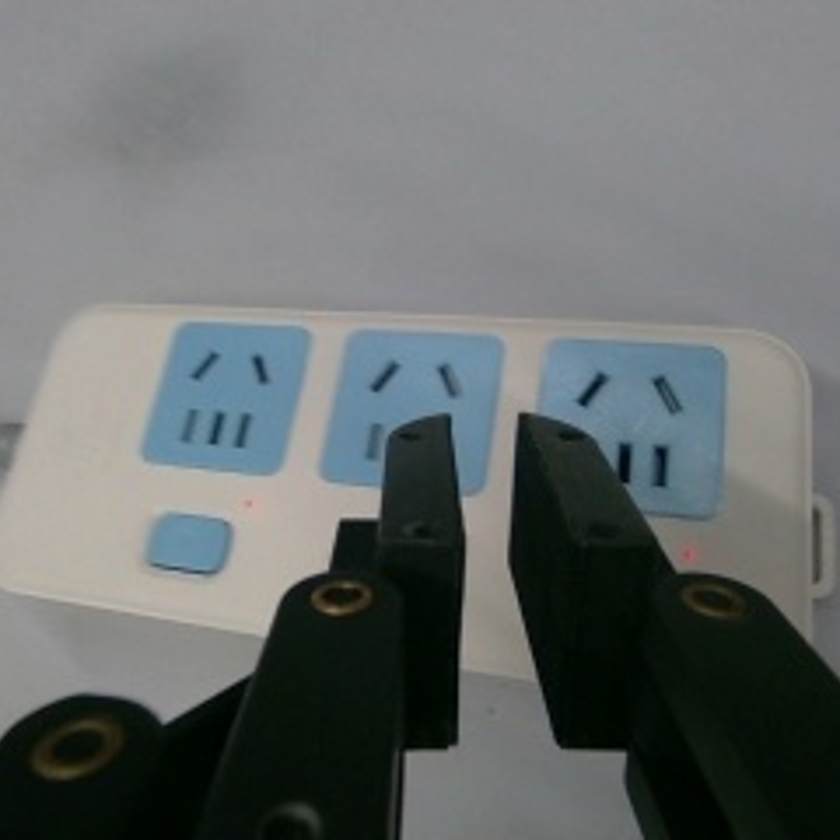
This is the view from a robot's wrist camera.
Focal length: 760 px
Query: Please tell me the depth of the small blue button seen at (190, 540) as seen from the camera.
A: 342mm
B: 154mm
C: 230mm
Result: B
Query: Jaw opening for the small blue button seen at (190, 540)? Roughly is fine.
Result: 11mm.
